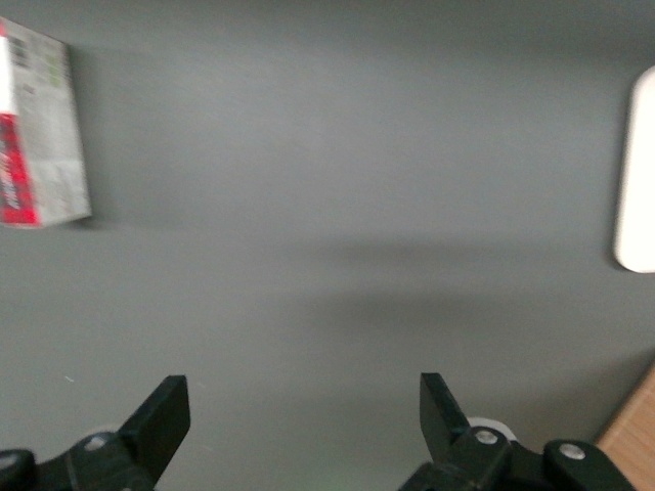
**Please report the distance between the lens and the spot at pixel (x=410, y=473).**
It's roughly 61.3cm from the lens.

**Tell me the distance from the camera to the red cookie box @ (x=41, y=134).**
Somewhere near 45.3cm.

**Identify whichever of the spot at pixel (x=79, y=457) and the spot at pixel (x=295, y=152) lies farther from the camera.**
That's the spot at pixel (x=295, y=152).

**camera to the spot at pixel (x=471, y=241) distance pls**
Close to 53.1cm.

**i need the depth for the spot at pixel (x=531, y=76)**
It's about 48.5cm away.

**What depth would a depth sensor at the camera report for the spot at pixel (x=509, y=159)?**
Maybe 50.8cm.

